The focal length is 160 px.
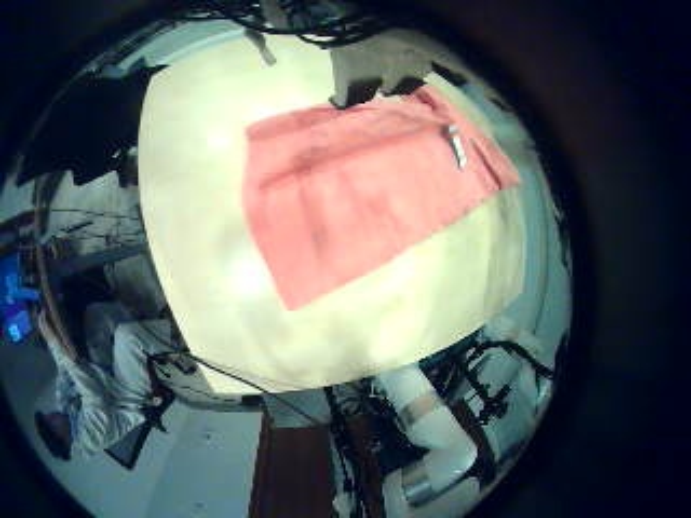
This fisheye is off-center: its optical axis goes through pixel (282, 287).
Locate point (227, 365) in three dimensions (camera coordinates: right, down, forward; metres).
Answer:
(-0.102, 0.149, 0.278)

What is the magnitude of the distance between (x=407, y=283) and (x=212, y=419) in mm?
1979

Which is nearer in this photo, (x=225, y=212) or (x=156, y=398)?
(x=225, y=212)

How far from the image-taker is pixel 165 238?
0.20 meters

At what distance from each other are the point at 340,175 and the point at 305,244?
0.10 meters

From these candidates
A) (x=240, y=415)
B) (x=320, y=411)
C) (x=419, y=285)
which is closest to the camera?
(x=419, y=285)

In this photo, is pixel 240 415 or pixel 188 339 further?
pixel 240 415

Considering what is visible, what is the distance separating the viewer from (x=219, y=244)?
0.680 feet

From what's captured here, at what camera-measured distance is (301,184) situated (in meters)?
0.17

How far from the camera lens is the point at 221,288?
22.7 centimetres

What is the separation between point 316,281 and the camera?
7.99 inches

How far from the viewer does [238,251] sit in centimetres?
20.9

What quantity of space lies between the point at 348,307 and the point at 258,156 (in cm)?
24.1

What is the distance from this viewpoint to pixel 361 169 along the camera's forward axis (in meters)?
0.16

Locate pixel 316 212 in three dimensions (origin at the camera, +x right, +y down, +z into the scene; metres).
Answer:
(0.041, -0.090, 0.181)

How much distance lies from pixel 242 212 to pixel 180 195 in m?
0.10

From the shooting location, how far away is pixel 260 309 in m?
0.24

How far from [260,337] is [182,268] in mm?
163

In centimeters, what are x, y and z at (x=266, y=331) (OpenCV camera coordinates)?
(-2.4, 6.9, 24.8)

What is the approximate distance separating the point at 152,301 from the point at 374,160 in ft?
4.89

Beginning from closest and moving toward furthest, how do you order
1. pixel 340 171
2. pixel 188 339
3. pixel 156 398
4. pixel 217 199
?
pixel 340 171
pixel 217 199
pixel 188 339
pixel 156 398

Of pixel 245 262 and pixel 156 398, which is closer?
pixel 245 262

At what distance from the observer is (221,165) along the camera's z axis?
0.17 meters
